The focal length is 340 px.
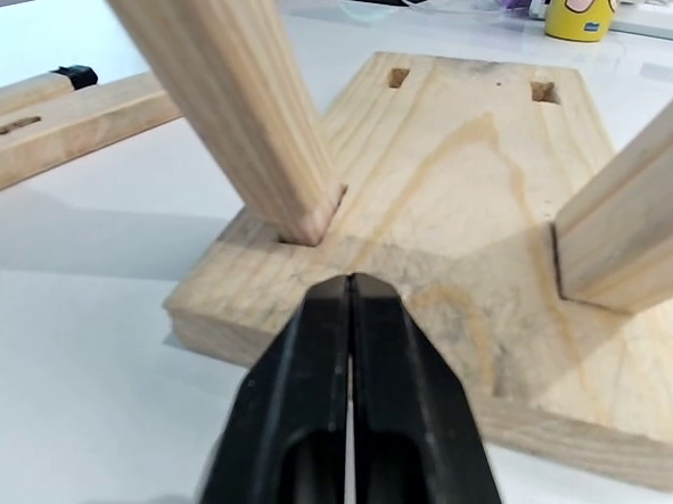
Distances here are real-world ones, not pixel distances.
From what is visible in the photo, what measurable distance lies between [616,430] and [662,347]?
0.027 metres

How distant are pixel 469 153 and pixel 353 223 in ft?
0.230

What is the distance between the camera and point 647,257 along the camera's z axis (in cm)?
7.7

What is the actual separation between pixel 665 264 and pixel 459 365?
0.166 ft

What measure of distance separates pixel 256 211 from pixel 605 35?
48.5cm

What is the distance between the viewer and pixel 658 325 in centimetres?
9.0

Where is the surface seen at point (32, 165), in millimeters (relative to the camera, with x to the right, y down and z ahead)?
(-158, -45, 184)

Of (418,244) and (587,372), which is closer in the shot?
(587,372)

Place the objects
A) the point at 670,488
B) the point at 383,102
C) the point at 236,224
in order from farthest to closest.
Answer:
the point at 383,102 > the point at 236,224 > the point at 670,488

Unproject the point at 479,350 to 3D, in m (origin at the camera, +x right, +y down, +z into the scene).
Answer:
(0.038, 0.026, 0.089)

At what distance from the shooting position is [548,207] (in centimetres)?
12.6

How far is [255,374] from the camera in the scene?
6.3 centimetres

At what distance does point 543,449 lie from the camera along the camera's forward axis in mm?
85

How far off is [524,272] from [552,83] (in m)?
0.157

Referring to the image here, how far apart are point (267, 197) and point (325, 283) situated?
0.112 feet

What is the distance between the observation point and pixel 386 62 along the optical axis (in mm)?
232

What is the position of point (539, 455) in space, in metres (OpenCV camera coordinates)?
(0.052, 0.053, 0.086)

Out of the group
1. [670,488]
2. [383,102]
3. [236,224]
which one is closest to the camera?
[670,488]

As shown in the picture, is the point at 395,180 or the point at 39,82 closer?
the point at 395,180

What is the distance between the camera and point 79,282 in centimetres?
12.8

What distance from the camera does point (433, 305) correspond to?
97 millimetres

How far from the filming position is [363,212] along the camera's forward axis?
127 mm
